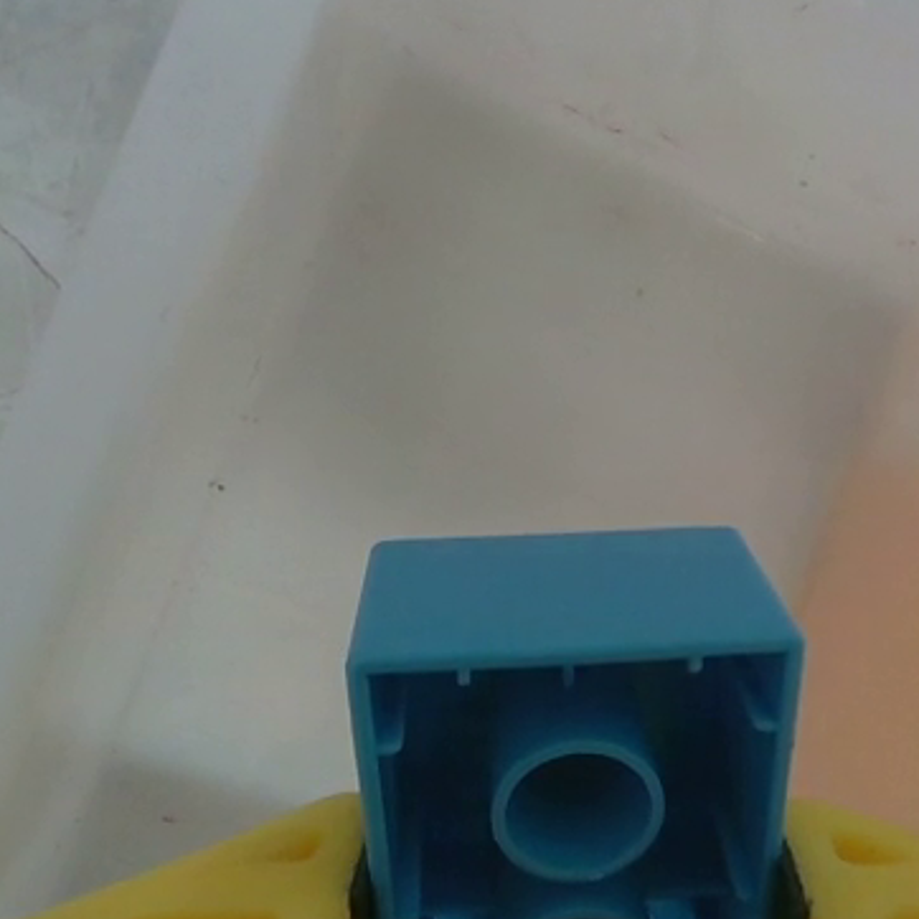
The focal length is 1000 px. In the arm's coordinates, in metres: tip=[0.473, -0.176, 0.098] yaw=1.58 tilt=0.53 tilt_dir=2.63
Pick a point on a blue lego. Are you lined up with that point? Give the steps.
Blue lego: pixel (580, 641)
Where the gripper would land: (577, 855)
Offset right in the image ≈ -0.007 m
Offset up in the image ≈ 0.024 m
Image right, in the arm's axes = (cos(yaw), sin(yaw)) = (cos(1.58), sin(1.58)) = (-0.009, 1.000)
Image up, in the arm's axes = (-sin(yaw), cos(yaw)) = (-1.000, -0.009)
Move = offset right × image right + offset up × image up = -0.007 × (-0.009, 1.000) + 0.024 × (-1.000, -0.009) = (-0.024, -0.007) m
Target = tip + move = (0.473, -0.176) + (-0.024, -0.007) = (0.449, -0.183) m
Length of the move = √((-0.024)² + (-0.007)²) = 0.025 m
Lined up (within 0.02 m)? 0.025 ≥ 0.02, so no
